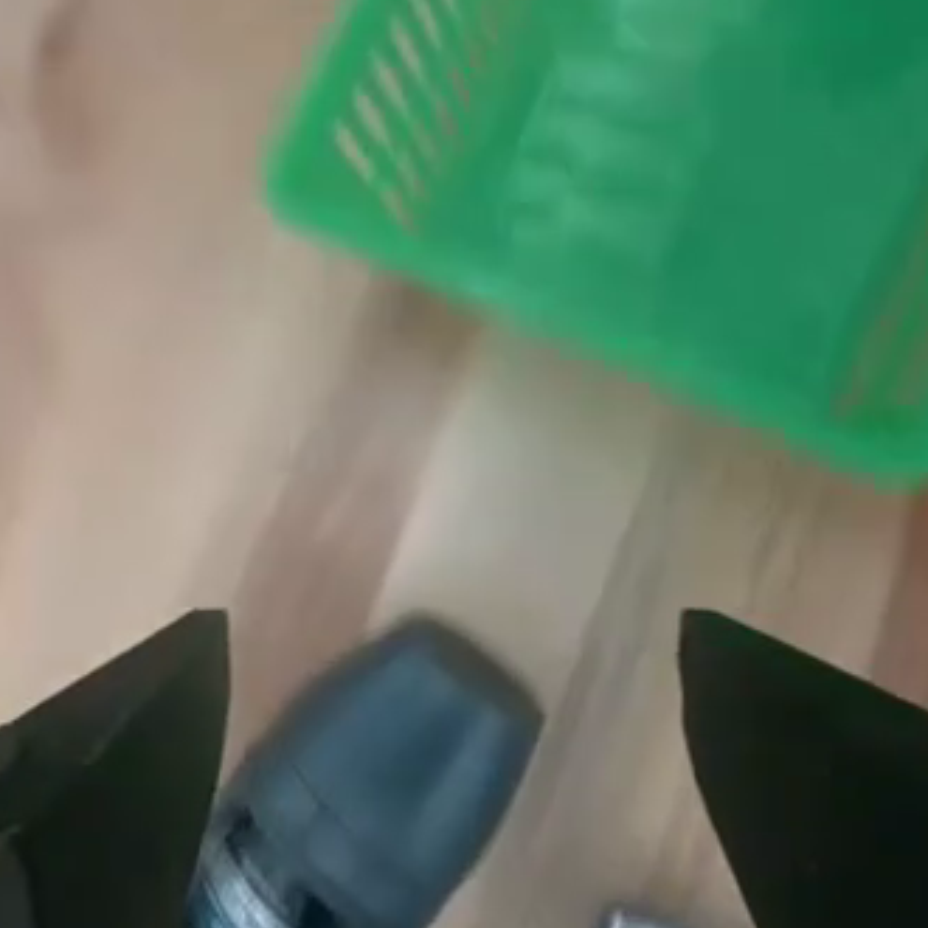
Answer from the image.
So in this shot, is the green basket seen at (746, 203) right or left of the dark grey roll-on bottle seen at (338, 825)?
right
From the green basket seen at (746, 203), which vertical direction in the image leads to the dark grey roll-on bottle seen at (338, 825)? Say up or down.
down
